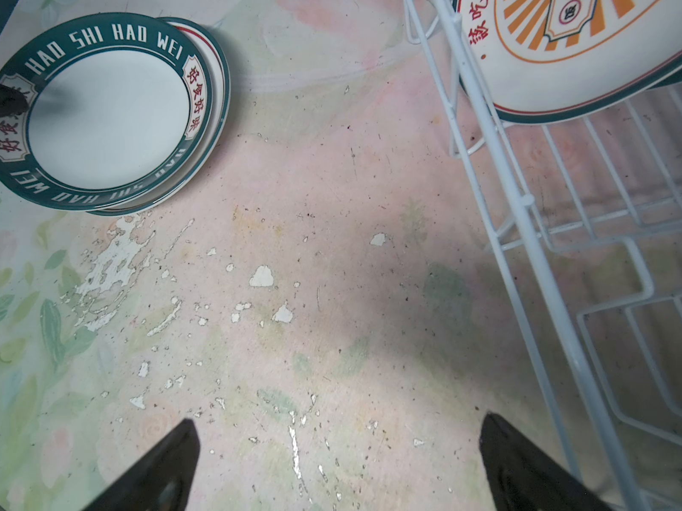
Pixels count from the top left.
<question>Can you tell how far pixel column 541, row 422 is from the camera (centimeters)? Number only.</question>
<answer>18.4</answer>
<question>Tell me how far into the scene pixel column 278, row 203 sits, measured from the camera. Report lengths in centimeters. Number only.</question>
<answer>25.4</answer>
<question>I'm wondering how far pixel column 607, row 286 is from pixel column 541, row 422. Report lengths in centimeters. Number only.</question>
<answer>9.6</answer>
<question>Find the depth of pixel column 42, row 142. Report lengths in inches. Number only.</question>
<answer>10.4</answer>
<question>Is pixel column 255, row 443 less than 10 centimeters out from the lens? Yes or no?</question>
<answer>no</answer>
